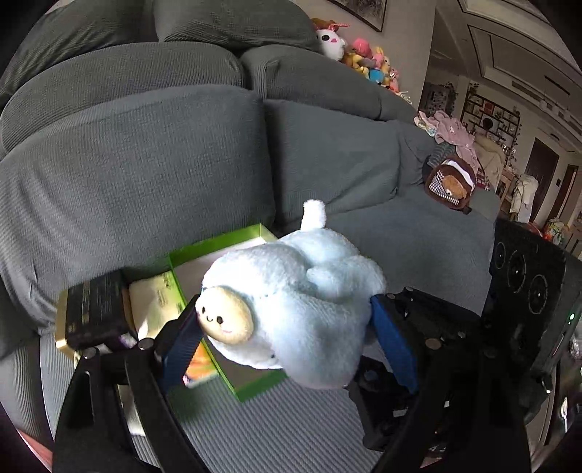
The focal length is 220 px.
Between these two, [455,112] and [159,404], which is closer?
[159,404]

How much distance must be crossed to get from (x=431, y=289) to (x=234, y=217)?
1.604 ft

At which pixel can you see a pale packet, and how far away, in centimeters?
(155, 302), 27.8 centimeters

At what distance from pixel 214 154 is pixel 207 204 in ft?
0.287

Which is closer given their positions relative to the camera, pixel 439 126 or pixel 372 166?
pixel 372 166

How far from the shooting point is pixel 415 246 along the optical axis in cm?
60.7

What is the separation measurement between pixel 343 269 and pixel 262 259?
0.130ft

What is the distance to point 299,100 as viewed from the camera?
569 millimetres

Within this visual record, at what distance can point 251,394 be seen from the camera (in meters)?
0.230

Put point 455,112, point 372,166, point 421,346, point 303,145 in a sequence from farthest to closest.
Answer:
point 455,112
point 372,166
point 303,145
point 421,346

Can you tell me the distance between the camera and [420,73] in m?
1.374

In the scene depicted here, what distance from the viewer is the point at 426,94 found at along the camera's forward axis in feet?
11.494

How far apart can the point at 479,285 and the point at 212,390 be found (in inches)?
28.58

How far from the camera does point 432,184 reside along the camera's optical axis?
100.6cm

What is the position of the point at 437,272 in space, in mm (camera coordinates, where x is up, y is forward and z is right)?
(-95, 515, 406)

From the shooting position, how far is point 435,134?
108.5 centimetres

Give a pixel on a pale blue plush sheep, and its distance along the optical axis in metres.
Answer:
[302, 302], 0.089 metres

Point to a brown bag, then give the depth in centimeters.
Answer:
[451, 184], 90.3 centimeters

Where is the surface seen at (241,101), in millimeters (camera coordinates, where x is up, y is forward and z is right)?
(265, 364, -96)

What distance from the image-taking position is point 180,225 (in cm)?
33.2
